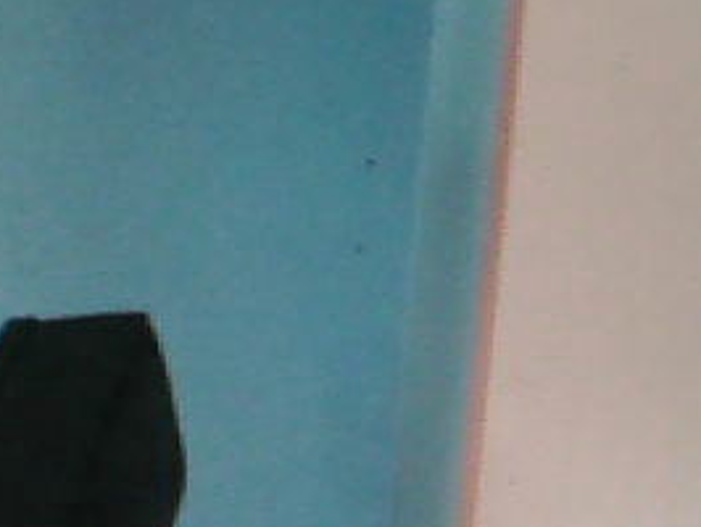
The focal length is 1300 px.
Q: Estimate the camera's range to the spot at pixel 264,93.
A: I'd say 19.9 centimeters.
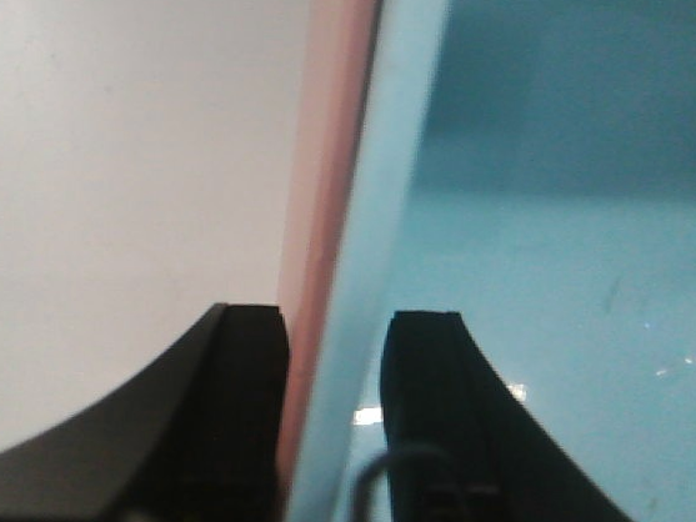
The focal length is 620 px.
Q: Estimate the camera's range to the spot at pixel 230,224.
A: I'd say 32.1 centimeters.
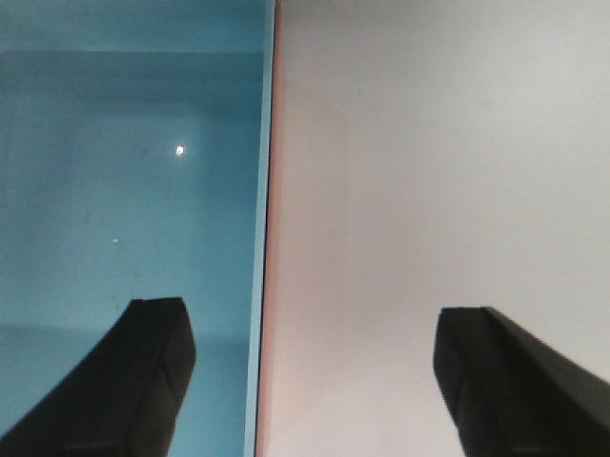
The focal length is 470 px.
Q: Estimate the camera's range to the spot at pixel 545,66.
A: I'd say 37.5 centimeters.
